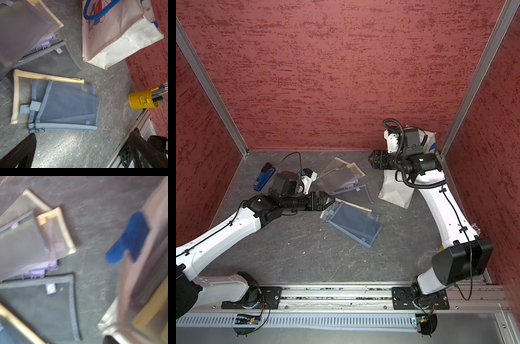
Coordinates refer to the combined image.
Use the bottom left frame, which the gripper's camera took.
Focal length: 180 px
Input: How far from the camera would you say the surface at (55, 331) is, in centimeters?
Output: ~38.5 centimeters.
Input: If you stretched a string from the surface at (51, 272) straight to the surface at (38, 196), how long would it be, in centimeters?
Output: ~19.8 centimeters.
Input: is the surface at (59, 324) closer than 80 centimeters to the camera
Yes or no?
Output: Yes.
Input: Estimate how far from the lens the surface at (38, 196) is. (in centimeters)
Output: ~47.6 centimeters.
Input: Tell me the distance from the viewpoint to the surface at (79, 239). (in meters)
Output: ~0.436 meters.
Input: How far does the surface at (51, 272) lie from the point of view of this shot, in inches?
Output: ~16.5 inches.
